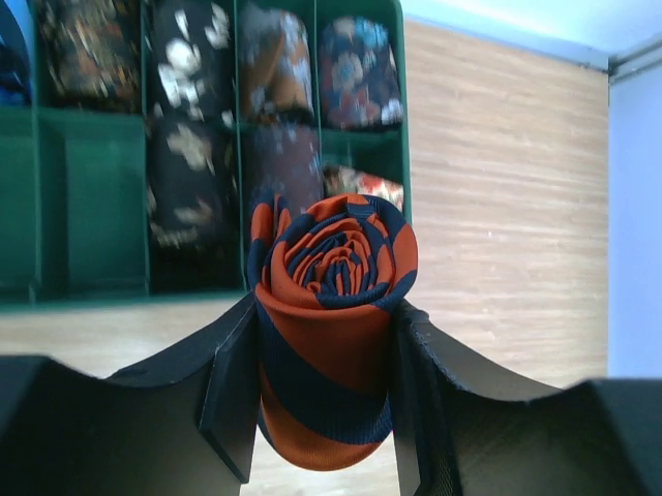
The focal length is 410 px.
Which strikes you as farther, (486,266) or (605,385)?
(486,266)

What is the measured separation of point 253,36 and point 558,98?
0.383 m

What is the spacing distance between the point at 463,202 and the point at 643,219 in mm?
251

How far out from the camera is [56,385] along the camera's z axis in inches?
1.51

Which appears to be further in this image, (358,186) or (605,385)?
(358,186)

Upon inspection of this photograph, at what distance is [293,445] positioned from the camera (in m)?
0.120

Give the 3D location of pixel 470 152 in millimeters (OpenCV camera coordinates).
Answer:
(145, -101, 426)

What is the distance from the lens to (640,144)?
494 millimetres

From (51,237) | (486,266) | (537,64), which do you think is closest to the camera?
(51,237)

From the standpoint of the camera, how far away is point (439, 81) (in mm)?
414

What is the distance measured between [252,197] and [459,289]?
250mm

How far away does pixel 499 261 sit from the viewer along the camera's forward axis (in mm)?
437

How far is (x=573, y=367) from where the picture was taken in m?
0.471

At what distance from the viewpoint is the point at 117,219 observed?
0.306m

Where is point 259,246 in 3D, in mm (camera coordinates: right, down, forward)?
(-24, 0, 131)

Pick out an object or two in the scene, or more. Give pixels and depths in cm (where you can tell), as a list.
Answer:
- rolled orange-and-dark-blue striped tie (331,279)
- green tray (83,207): 29.8 cm

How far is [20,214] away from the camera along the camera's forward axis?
286 millimetres

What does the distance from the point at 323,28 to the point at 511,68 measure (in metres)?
0.258
